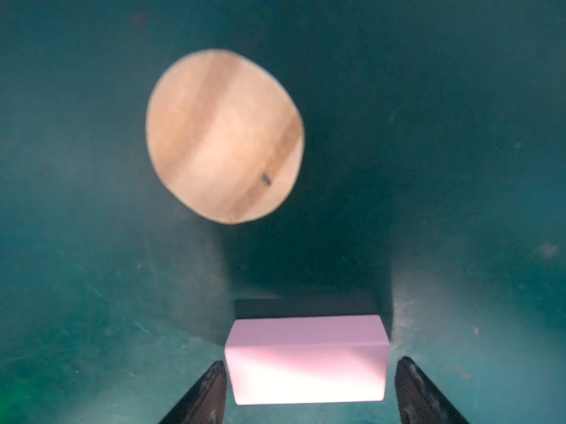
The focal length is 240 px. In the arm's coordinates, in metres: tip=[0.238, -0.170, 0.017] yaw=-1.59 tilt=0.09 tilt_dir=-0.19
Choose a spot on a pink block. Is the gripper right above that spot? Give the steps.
Pink block: pixel (307, 341)
Spot straight below the gripper: (308, 371)
Offset right in the picture ≈ -0.001 m
Offset up in the picture ≈ 0.016 m
Picture right, in the arm's axes = (cos(yaw), sin(yaw)) = (cos(-1.59), sin(-1.59)) = (-0.019, -1.000)
Picture up, in the arm's axes = (-sin(yaw), cos(yaw)) = (1.000, -0.019)
Move = offset right × picture right + offset up × picture up = -0.001 × (-0.019, -1.000) + 0.016 × (1.000, -0.019) = (0.016, 0.001) m
New position = tip + move = (0.238, -0.170) + (0.016, 0.001) = (0.254, -0.169) m
Length of the move = √(0.016² + 0.001²) = 0.016 m
Lined up (within 0.02 m)? 0.016 < 0.02, so yes
